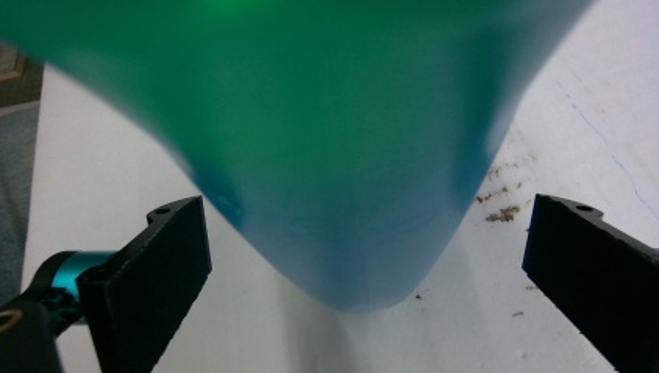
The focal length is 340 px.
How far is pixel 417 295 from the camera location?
0.149 m

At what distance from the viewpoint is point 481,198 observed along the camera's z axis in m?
0.162

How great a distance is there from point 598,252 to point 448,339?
0.084 metres

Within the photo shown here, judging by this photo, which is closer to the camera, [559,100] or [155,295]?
[155,295]

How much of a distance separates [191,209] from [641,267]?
10.1 centimetres

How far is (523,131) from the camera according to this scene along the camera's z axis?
0.173m

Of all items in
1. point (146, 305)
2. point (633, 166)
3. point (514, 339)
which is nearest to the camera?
point (146, 305)

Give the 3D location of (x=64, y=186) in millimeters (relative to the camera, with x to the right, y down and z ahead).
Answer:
(-150, 0, 190)

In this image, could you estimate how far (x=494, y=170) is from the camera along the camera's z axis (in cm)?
16.7

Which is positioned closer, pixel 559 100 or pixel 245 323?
pixel 245 323

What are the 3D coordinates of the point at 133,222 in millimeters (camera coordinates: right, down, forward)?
(-103, 19, 177)

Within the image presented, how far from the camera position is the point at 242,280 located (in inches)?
6.28

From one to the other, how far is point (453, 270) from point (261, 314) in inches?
3.47

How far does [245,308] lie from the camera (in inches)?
6.08

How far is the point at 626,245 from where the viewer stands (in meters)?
0.067

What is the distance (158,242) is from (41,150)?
7.37 inches

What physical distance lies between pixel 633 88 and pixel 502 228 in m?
0.108

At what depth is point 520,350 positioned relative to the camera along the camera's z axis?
0.448 feet

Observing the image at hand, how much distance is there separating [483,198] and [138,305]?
14.8 centimetres

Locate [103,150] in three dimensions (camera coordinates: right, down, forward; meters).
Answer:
(-0.132, -0.021, 0.197)

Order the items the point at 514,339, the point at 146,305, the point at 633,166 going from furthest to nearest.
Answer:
the point at 633,166
the point at 514,339
the point at 146,305

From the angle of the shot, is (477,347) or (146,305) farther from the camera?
(477,347)

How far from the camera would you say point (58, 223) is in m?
0.181
